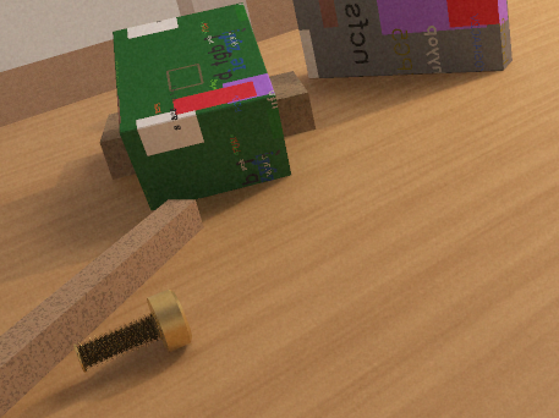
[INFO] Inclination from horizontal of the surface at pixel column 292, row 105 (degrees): 90
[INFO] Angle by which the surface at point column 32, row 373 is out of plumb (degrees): 0
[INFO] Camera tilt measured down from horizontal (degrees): 24
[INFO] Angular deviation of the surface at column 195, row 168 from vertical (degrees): 20
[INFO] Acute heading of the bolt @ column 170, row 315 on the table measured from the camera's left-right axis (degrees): 24
